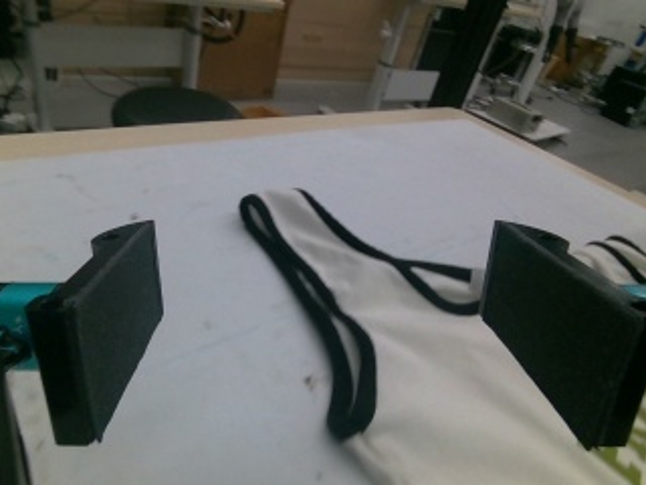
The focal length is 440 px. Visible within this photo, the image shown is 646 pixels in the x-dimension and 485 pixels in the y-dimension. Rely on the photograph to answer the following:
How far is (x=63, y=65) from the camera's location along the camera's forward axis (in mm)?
1490

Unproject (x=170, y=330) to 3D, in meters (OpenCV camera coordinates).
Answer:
(-0.075, 0.043, 0.209)

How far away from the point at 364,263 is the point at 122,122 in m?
0.796

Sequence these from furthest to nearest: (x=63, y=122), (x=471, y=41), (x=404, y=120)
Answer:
(x=63, y=122)
(x=471, y=41)
(x=404, y=120)

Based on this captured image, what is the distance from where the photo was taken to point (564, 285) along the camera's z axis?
0.272 ft

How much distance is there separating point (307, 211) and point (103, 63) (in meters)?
1.623

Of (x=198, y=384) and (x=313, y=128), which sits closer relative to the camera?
(x=198, y=384)

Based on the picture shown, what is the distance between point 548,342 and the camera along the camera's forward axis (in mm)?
87

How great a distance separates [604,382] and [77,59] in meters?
1.858

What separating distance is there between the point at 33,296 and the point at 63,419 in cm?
2.3

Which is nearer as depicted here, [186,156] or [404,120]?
[186,156]

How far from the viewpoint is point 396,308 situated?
0.268 m

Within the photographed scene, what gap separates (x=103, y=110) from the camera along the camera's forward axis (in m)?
1.823

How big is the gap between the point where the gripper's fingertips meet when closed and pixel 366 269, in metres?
0.180

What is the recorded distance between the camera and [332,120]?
1.667 ft

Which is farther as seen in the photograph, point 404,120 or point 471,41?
point 471,41

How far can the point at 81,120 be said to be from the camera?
1.698m

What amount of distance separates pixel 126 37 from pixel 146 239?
1799 millimetres

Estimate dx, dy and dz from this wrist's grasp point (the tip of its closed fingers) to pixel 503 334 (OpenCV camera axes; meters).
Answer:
(0.041, 0.013, -0.012)

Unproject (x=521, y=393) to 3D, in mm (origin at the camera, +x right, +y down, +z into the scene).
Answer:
(103, 79, 238)

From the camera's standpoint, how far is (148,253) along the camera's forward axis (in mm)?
95

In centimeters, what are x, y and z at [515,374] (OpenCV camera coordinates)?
(10.4, 7.2, 24.8)

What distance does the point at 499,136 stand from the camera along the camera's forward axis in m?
0.620

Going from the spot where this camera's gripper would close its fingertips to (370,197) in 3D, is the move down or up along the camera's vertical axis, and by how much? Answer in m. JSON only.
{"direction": "up", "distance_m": 0.046}

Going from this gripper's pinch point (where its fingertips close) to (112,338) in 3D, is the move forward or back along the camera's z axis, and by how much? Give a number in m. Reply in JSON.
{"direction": "back", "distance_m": 0.039}

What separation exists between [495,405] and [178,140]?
0.310 meters

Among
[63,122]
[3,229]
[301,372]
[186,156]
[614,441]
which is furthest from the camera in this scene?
[63,122]
